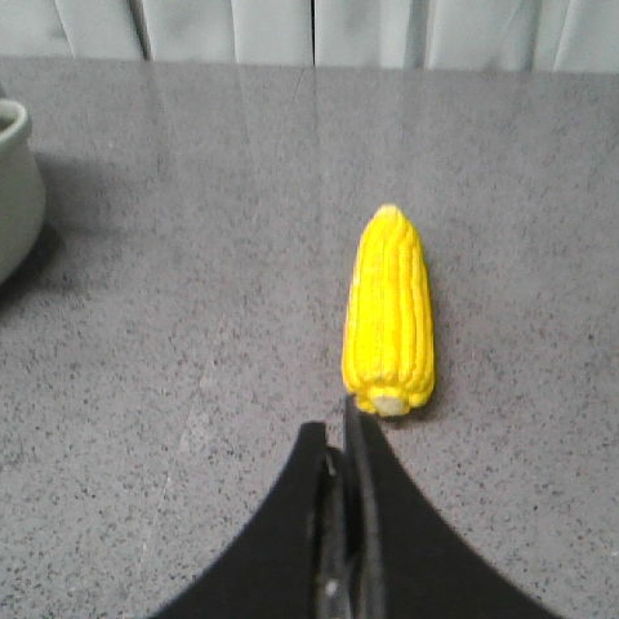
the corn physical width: 0.05 m
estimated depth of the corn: 0.33 m
